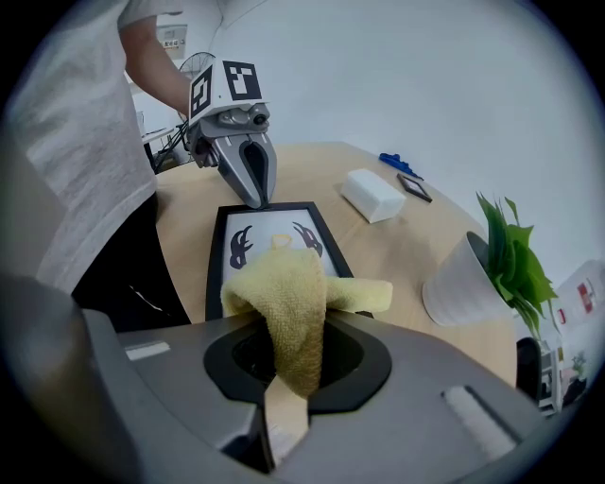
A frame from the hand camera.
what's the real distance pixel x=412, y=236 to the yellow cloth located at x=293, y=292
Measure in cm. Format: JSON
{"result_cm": 28.7}
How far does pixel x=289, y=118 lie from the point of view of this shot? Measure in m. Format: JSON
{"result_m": 0.972}
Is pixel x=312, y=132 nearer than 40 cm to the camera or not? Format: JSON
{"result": false}
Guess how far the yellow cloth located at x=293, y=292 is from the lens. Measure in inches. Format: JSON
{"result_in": 3.1}
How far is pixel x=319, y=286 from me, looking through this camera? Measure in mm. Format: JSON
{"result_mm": 86}
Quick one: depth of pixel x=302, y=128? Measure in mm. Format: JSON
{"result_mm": 953}
